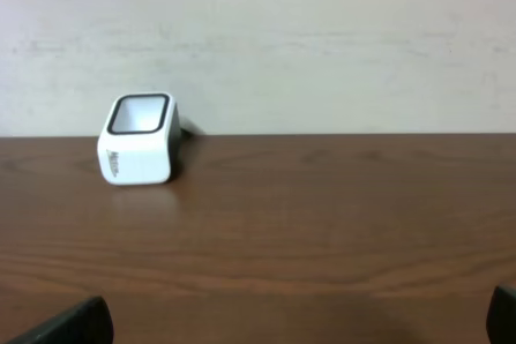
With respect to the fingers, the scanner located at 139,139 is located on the left.
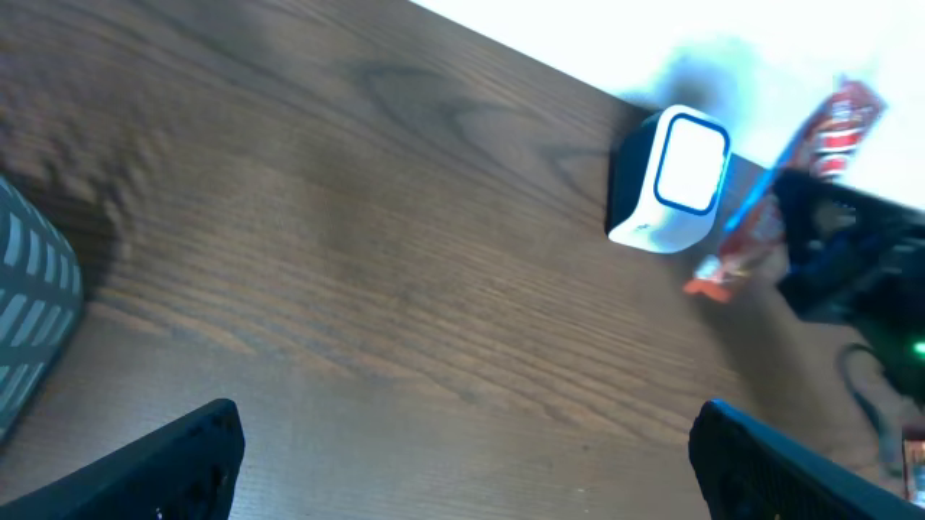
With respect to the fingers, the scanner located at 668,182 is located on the right.
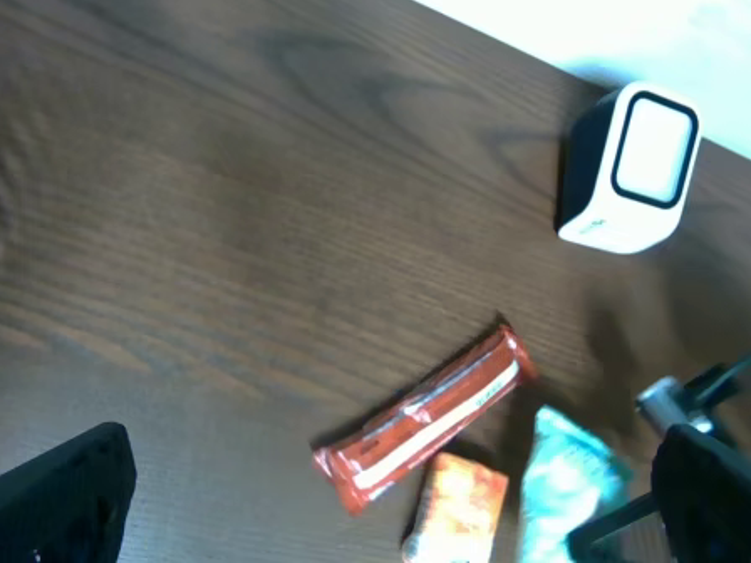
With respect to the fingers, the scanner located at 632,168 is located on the right.
